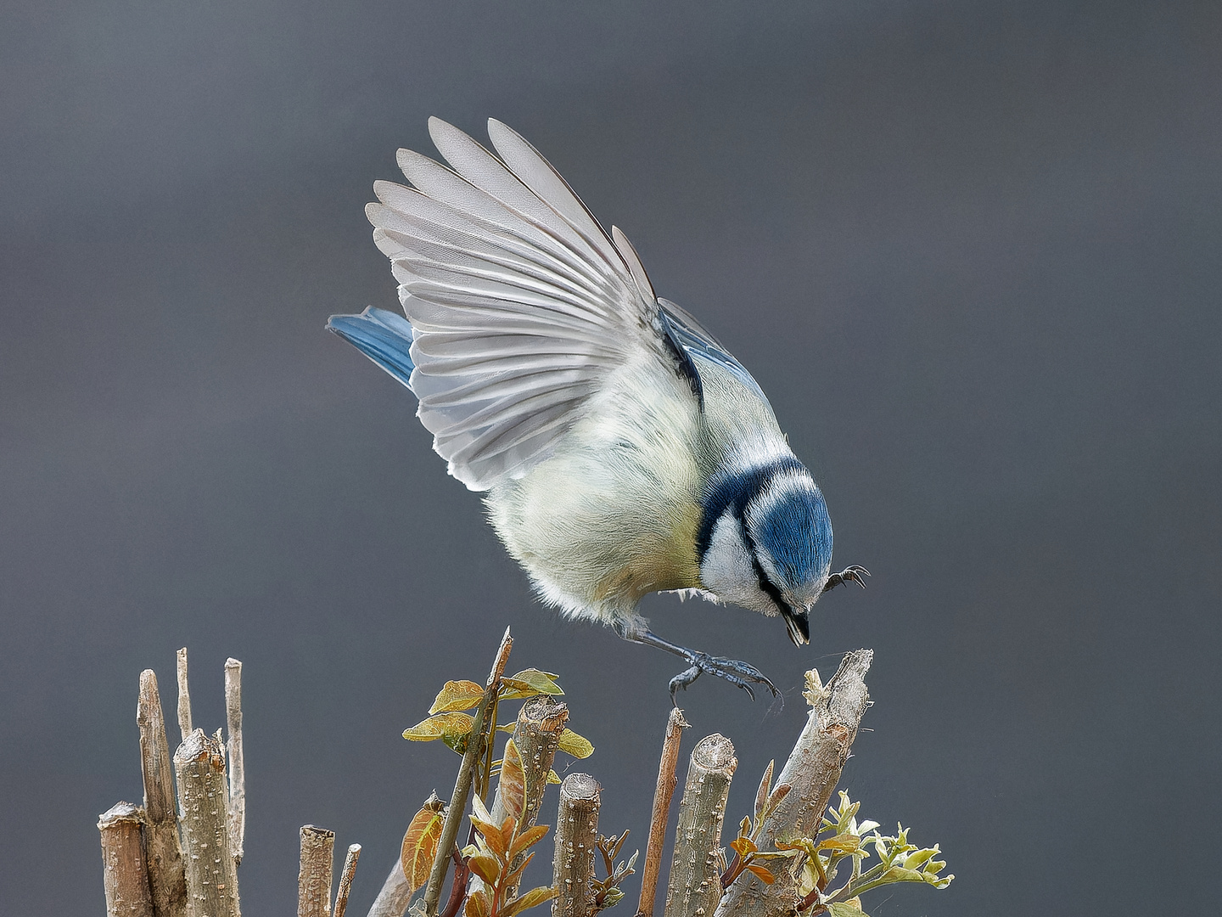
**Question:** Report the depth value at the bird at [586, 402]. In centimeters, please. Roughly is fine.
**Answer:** 28 centimeters

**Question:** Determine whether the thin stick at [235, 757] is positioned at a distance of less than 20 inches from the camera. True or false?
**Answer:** True

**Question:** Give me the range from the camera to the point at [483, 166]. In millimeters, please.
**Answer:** 245 millimeters

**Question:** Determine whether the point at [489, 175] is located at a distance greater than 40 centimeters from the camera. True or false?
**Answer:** False

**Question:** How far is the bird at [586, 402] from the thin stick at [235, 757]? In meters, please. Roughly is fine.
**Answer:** 0.08 meters

